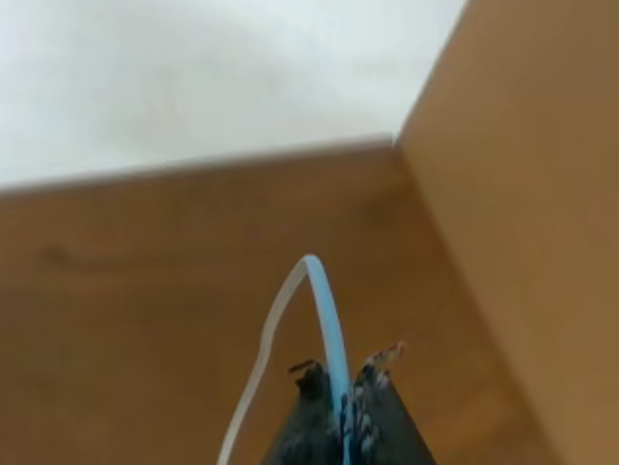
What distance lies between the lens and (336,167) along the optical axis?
0.703m

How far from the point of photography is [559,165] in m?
0.511

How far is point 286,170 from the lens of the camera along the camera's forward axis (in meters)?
0.681

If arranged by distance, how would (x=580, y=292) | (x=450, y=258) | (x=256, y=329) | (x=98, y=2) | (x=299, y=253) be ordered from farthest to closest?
(x=450, y=258) > (x=299, y=253) > (x=256, y=329) > (x=580, y=292) > (x=98, y=2)

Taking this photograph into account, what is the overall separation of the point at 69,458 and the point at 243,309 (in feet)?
0.599

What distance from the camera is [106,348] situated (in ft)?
1.759

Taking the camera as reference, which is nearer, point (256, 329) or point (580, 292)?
point (580, 292)

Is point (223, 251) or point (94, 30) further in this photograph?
point (223, 251)

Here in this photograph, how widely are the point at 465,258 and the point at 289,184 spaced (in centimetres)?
20.0

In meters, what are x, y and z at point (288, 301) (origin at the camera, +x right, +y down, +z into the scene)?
(-0.019, 0.064, 0.601)

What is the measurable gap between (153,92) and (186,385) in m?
0.250

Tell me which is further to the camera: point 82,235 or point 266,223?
point 266,223

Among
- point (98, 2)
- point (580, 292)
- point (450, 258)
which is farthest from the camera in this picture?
point (450, 258)

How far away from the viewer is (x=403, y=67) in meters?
0.636

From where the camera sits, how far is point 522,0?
20.18 inches

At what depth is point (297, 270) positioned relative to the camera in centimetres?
62.1

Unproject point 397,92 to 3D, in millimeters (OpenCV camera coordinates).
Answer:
(95, -150, 669)

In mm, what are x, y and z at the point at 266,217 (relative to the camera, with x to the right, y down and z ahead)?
(-42, -16, 644)

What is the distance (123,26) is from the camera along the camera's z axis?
475mm

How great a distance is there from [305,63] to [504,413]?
37.6cm

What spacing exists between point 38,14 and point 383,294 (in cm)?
38.9

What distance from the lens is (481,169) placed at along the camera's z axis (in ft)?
1.992

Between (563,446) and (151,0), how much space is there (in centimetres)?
51.9
